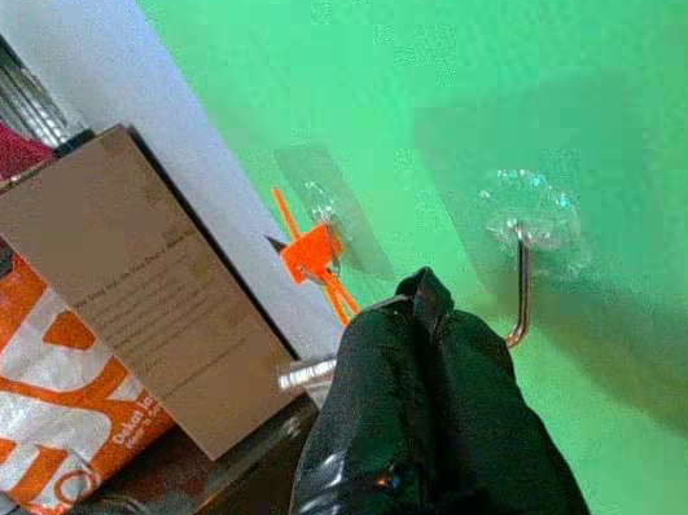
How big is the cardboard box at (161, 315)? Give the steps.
Actual size ≈ 37.9 cm
Endpoints: (49, 165), (249, 432)
Size in pixels = √((249 − 49)² + (432 − 165)²) = 334 px
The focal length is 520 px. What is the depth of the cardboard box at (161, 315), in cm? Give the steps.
Depth = focal length × actual size ÷ size in pixels = 520 × 37.9 ÷ 334 = 59.0 cm
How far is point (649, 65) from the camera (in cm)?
6.5
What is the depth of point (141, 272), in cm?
57.2
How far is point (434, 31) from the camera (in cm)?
9.2
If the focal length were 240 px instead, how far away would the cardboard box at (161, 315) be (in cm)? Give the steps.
Depth = focal length × actual size ÷ size in pixels = 240 × 37.9 ÷ 334 = 27.2 cm
